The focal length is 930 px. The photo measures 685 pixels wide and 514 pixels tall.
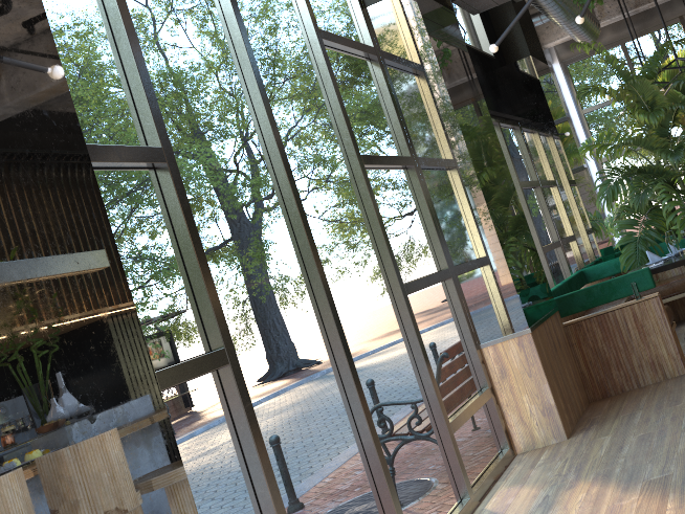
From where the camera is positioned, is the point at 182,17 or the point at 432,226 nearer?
the point at 182,17

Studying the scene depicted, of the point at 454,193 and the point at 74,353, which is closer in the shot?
the point at 74,353

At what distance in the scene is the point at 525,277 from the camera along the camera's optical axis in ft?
21.7

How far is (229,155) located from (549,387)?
300 cm

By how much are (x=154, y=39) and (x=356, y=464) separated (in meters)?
2.12

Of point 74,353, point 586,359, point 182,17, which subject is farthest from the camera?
point 586,359

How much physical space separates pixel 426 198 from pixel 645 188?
4.24 meters

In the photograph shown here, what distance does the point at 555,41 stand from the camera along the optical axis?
13.2m

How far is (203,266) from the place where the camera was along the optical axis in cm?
377

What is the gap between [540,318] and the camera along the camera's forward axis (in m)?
6.63

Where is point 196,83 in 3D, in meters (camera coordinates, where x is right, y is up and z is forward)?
(-0.65, 0.78, 4.27)

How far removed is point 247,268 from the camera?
4.18 metres

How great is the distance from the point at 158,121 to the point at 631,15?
425 inches

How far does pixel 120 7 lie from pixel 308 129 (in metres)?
1.57

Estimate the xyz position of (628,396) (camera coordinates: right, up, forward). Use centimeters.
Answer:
(212, -105, 682)

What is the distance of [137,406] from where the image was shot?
2592 mm

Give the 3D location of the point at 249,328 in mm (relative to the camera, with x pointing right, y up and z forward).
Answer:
(-373, -289, 4047)

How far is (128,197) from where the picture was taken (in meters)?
3.59

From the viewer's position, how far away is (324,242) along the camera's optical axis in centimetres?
492

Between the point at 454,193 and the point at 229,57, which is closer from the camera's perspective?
the point at 229,57

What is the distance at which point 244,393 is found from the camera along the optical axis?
376 centimetres

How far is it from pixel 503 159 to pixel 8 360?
5.38 m

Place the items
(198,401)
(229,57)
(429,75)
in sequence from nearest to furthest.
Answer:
(198,401) < (229,57) < (429,75)
